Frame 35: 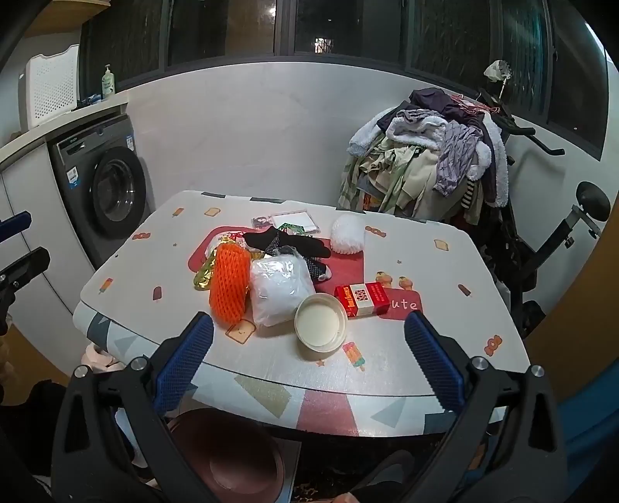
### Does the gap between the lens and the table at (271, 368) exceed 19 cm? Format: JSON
{"answer": true}

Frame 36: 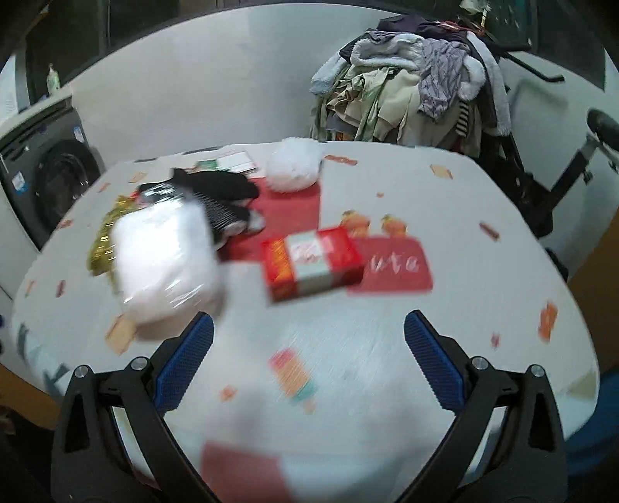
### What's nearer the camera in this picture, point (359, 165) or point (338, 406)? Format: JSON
{"answer": "point (338, 406)"}

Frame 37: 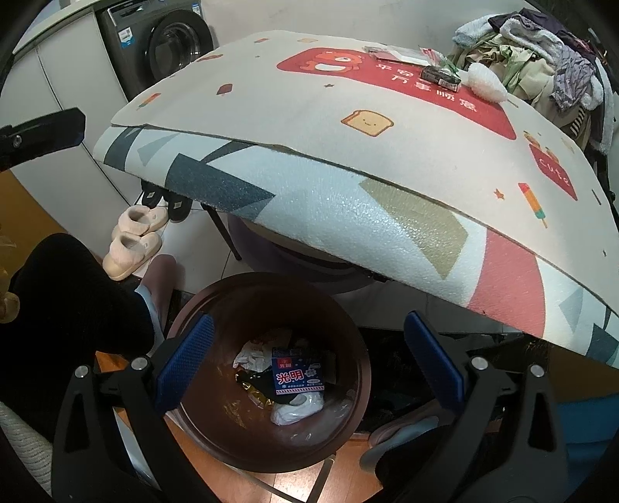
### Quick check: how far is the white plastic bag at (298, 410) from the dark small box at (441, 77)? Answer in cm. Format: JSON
{"answer_cm": 59}

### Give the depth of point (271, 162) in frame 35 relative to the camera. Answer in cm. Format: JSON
{"answer_cm": 126}

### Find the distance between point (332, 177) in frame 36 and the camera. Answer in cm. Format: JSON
{"answer_cm": 36}

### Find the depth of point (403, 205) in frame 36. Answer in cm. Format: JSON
{"answer_cm": 30}

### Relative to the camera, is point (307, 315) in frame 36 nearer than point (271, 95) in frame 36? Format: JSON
{"answer": true}

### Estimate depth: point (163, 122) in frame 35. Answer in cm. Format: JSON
{"answer_cm": 101}

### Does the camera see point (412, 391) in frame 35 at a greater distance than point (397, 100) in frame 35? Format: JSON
{"answer": false}

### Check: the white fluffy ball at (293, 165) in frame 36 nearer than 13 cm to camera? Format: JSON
{"answer": false}

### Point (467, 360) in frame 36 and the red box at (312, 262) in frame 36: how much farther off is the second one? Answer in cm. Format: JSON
{"answer_cm": 14}

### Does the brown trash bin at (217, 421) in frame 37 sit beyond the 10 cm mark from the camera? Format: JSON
{"answer": true}

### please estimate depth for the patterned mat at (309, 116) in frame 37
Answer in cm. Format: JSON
{"answer_cm": 21}

